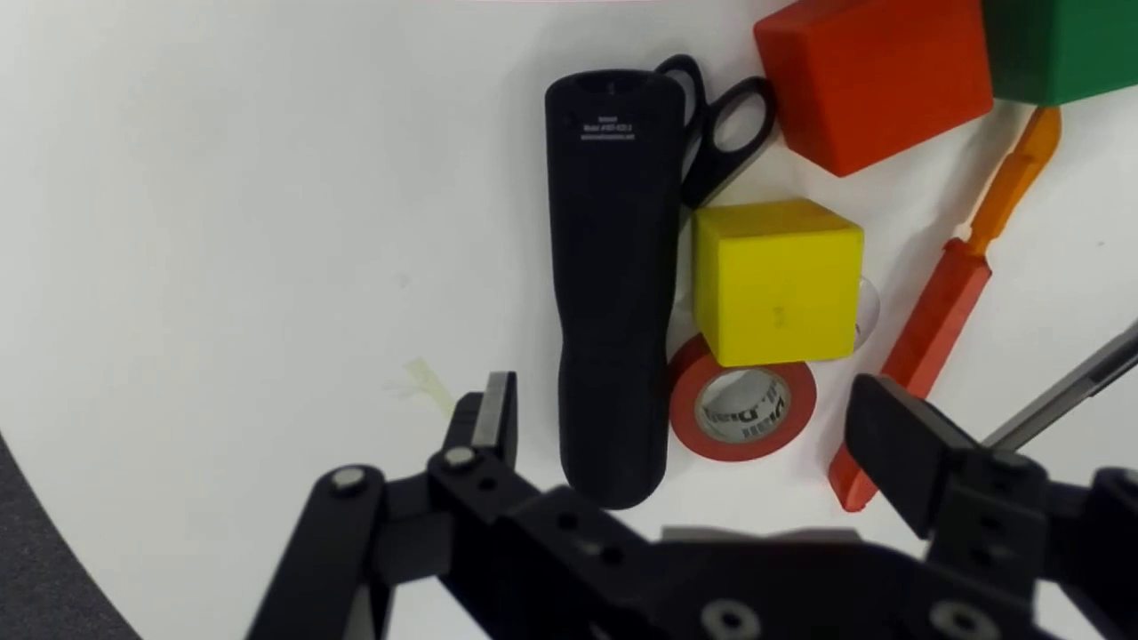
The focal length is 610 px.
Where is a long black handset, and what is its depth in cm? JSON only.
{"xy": [613, 284], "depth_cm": 23.8}
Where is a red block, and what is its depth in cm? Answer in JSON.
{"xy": [876, 81], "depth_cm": 18.5}
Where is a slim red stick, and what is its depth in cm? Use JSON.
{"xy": [929, 328], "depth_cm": 26.2}
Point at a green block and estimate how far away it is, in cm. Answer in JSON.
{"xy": [1062, 44], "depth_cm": 18.0}
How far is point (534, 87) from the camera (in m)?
0.23
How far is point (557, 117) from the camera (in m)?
0.21
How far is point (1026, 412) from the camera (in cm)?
30.0
